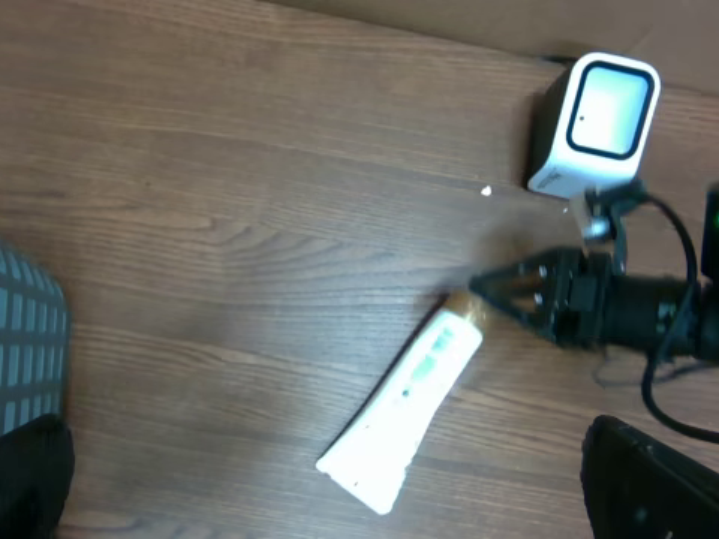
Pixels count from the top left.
Prompt: From the camera, how far is the point at x=152, y=298?
Response: Looks like 18 inches.

Prompt: Could you estimate how far the point at x=367, y=190 is from the camera?
Response: Looks like 20 inches.

Prompt: So how far away from us is the point at x=328, y=286 in this picture?
Response: Roughly 19 inches from the viewpoint.

Prompt: Compare the point at x=638, y=198 with the point at x=316, y=50: which one is closer to the camera?
Response: The nearer one is the point at x=638, y=198.

Prompt: How much distance separates the camera from the point at x=110, y=201?
Response: The depth is 18 inches.

